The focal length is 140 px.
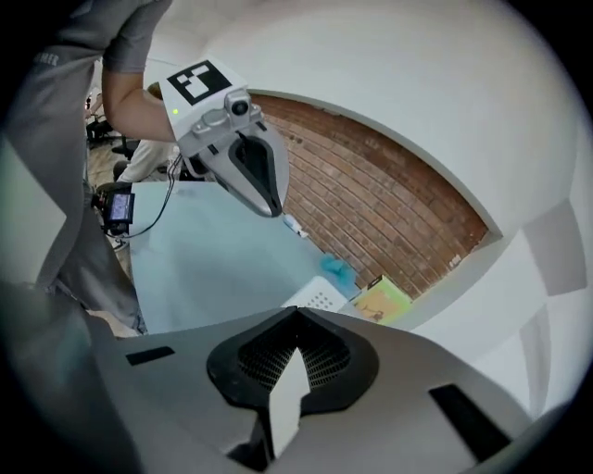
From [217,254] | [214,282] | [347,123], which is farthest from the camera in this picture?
[347,123]

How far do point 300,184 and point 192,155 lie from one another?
72.0 centimetres

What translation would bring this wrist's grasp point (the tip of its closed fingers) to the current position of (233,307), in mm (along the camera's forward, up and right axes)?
(233, -137, -166)

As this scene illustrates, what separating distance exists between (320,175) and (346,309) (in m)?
0.656

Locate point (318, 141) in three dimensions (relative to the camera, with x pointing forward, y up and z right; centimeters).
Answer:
(66.8, 52.7, 11.3)

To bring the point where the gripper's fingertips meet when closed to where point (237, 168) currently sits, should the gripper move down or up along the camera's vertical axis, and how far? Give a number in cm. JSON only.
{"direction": "up", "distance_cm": 12.2}

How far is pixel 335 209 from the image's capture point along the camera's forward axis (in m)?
0.693

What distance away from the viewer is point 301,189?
0.782 m

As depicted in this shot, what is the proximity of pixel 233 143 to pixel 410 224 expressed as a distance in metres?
0.679

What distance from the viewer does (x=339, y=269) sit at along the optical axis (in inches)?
26.33

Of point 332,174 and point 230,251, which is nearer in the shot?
point 230,251

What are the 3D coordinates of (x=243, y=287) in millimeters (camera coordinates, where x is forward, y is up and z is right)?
(400, -151, -166)

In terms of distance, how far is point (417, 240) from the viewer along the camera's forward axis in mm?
502

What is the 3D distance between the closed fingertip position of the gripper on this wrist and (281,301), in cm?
36.2

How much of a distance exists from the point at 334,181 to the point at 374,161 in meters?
0.218

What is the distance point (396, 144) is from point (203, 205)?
0.903 m

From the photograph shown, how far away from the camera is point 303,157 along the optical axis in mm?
739

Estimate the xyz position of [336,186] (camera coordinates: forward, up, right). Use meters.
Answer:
(0.668, 0.260, 0.198)

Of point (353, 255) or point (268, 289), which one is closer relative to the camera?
point (268, 289)

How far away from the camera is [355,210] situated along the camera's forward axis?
639 mm

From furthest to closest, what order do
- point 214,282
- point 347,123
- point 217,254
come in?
point 347,123 → point 217,254 → point 214,282

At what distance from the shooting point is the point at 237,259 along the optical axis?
462 mm

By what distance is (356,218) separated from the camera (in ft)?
2.112

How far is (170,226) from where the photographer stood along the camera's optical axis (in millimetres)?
398

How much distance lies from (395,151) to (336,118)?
34.4cm

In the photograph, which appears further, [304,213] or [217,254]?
[304,213]

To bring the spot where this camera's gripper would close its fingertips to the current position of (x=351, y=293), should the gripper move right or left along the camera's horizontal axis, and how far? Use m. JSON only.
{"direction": "right", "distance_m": 0.265}
